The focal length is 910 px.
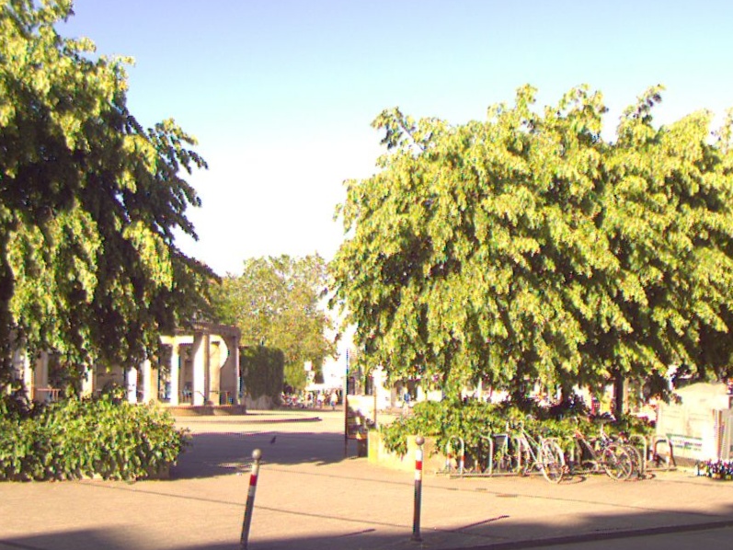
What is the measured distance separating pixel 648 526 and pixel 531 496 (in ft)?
6.46

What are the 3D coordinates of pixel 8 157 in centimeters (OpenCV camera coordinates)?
(-510, -161, 1275)

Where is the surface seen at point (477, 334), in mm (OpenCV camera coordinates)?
(1987, 1050, 16612)

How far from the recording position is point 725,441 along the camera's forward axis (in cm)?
1738

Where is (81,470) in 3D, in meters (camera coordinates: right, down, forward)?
(-4.43, 2.91, 13.55)

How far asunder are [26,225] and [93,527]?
5.36 metres

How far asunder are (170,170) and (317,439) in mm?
8894

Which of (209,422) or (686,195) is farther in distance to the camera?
(209,422)

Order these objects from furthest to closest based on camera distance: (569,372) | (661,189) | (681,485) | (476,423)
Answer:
(661,189)
(569,372)
(476,423)
(681,485)

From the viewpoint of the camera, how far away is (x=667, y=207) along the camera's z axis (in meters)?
18.1

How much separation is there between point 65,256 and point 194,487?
12.4 feet

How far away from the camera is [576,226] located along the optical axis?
16.7 m

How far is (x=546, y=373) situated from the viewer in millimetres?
16259

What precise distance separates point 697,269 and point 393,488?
8236 mm

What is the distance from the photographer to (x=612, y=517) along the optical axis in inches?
433

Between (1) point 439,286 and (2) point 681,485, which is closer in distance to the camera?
(2) point 681,485

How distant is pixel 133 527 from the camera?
910cm

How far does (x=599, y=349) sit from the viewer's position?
2027 centimetres

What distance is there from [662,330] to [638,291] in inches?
41.3

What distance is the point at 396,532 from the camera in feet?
30.8

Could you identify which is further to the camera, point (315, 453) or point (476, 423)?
point (315, 453)

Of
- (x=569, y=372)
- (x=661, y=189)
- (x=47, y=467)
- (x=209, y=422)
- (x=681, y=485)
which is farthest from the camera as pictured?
(x=209, y=422)

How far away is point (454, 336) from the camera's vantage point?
654 inches
